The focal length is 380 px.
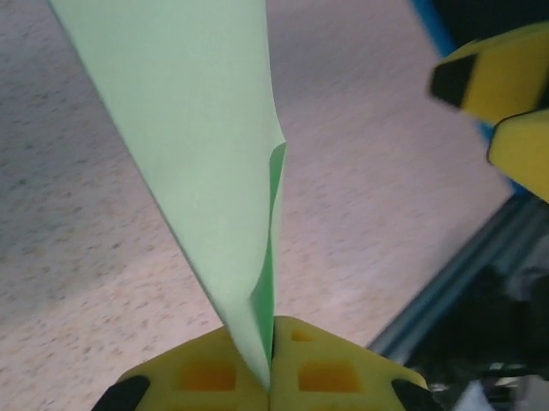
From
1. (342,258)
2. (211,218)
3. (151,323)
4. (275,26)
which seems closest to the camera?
(211,218)

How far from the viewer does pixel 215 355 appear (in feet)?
0.232

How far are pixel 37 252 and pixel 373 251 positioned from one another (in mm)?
302

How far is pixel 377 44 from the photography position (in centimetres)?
49.7

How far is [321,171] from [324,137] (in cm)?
4.1

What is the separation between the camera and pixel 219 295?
64mm

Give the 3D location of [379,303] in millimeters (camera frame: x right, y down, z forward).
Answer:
(105, 98, 383)

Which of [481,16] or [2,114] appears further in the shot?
[481,16]

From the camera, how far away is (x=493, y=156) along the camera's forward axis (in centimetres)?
12.3

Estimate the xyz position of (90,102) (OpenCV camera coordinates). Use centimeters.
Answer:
(-14.2, -7.9, 28.3)

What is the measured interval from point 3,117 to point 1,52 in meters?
0.050

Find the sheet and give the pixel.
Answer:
(198, 112)

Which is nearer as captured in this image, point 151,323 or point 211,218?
point 211,218

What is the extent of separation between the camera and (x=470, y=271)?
1.548 feet

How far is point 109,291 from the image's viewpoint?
258mm

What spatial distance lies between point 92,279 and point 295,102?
258 millimetres

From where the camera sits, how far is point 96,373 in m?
0.242

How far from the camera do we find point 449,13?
0.609m
